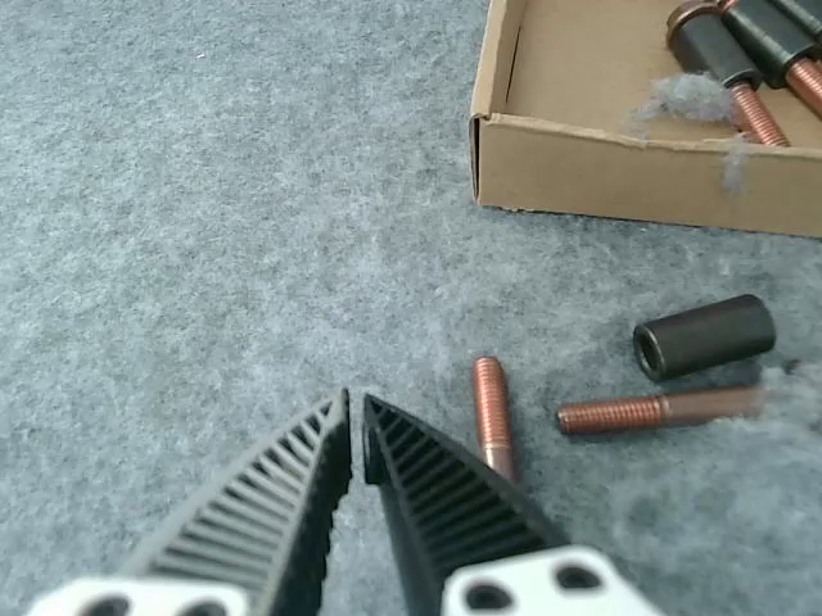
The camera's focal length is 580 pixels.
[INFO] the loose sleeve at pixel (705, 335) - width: 16 millimeters
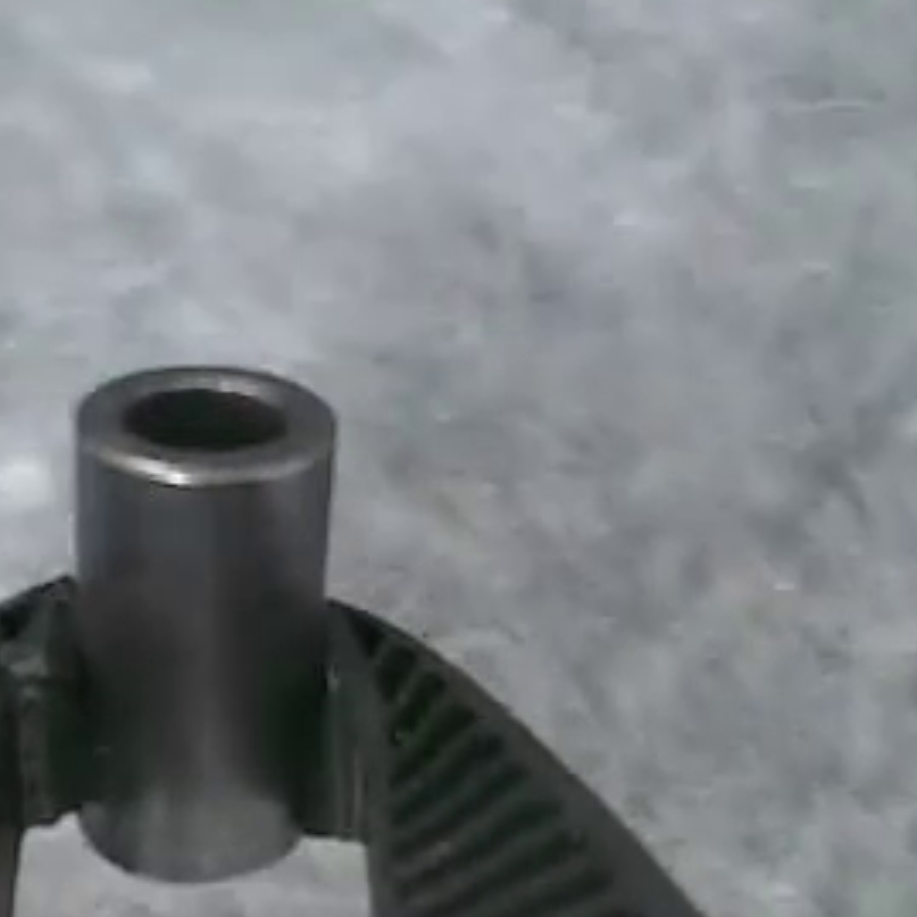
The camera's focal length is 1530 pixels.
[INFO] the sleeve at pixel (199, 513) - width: 18 millimeters
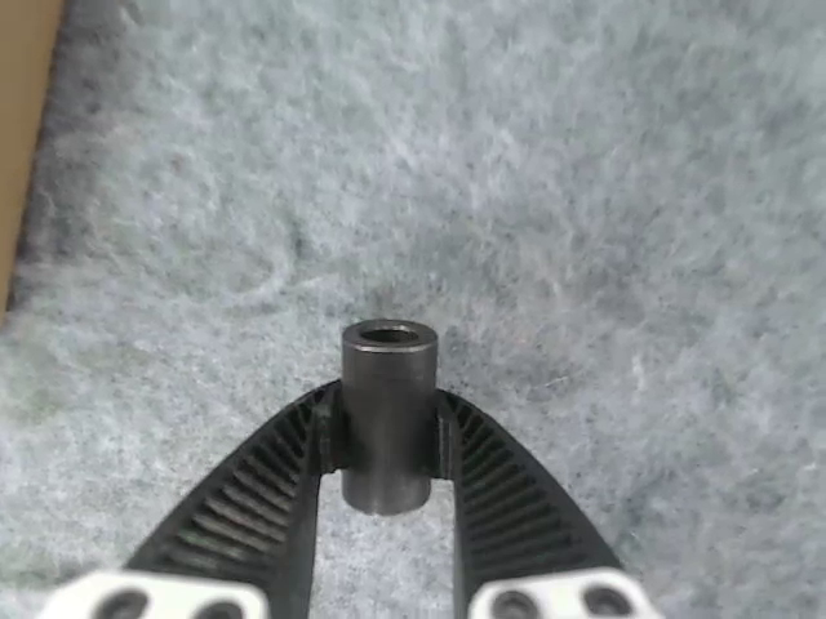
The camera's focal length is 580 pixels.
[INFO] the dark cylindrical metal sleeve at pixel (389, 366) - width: 18 millimeters
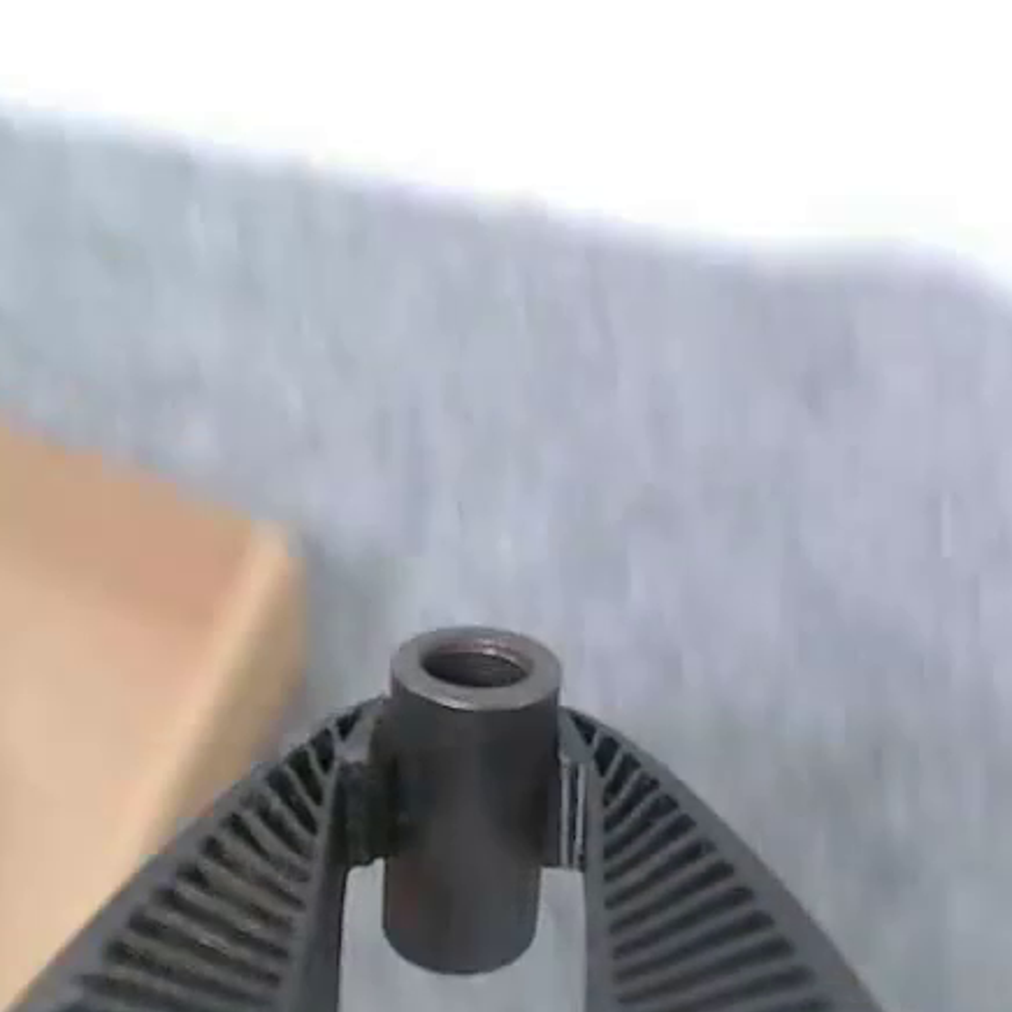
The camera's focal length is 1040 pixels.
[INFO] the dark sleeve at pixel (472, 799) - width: 20 millimeters
